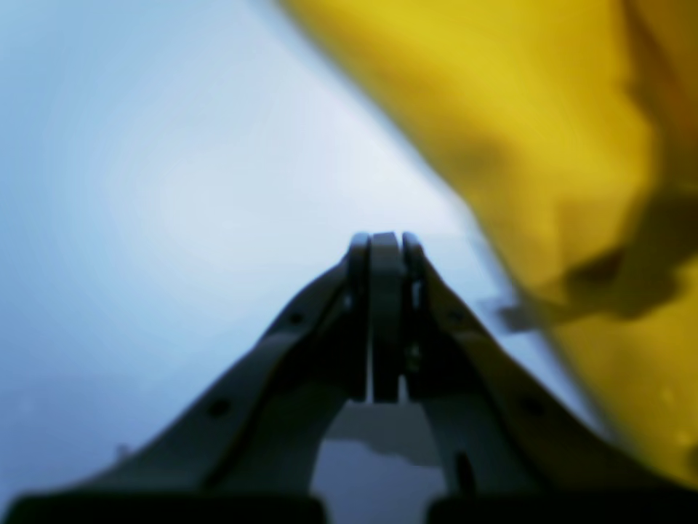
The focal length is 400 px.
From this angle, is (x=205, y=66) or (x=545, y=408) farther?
(x=205, y=66)

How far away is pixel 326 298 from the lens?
3.55 inches

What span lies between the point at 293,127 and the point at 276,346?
3.05 inches

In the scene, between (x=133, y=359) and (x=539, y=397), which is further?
(x=133, y=359)

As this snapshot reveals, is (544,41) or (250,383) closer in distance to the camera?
(250,383)

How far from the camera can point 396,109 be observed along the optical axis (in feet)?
0.402

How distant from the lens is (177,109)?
0.430 ft

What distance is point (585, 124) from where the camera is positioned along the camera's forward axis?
0.118m

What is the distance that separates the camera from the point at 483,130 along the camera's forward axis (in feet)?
0.393

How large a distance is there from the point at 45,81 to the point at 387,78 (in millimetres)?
111

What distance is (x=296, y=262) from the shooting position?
131mm

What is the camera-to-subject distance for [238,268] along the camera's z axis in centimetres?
13.5

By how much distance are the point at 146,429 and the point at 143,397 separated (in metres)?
0.012

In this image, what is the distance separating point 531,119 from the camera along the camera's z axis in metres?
0.119

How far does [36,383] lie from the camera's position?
15.0 centimetres

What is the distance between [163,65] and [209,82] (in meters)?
0.015

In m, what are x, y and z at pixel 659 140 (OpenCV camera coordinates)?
(0.097, -0.038, 0.116)

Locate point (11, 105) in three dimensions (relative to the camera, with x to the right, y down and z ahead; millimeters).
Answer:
(-110, -51, 138)

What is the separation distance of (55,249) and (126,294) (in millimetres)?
29

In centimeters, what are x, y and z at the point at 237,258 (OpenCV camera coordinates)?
(-3.6, -0.1, 13.4)

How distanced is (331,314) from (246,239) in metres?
0.058
